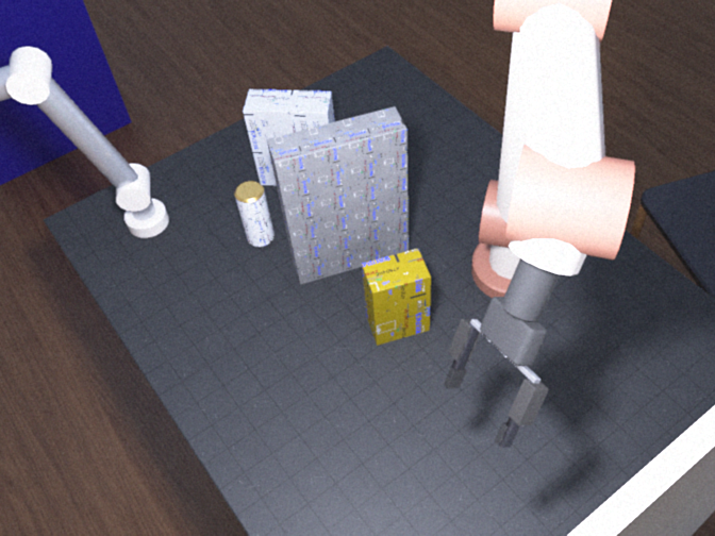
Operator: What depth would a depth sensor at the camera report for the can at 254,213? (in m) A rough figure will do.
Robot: 1.4 m
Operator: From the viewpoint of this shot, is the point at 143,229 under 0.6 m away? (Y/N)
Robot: N
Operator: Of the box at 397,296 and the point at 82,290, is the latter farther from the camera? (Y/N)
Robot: Y
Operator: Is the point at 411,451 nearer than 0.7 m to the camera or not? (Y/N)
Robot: N
